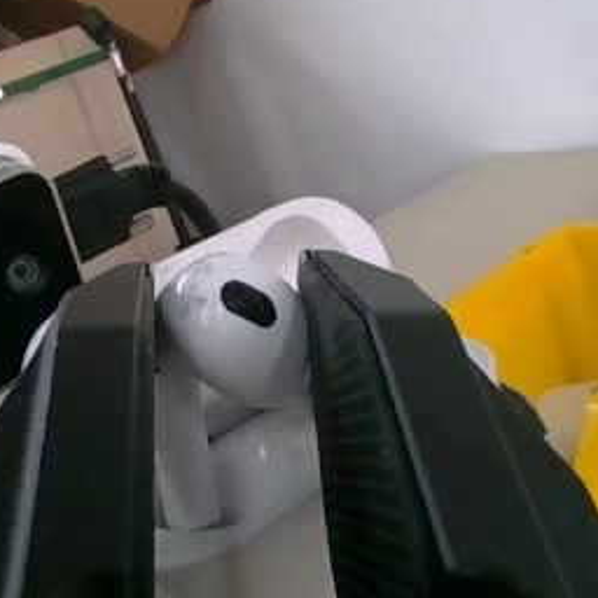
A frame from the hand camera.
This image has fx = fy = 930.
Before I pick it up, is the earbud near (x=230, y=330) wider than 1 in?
no
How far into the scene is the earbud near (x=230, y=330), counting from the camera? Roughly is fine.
9 cm
